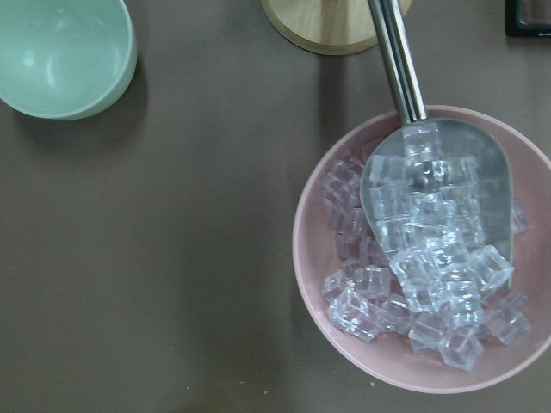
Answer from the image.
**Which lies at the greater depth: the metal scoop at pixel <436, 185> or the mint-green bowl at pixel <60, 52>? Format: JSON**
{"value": "mint-green bowl"}

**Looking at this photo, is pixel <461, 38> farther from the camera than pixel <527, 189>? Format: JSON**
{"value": true}

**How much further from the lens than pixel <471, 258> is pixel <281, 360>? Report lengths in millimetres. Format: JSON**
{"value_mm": 87}

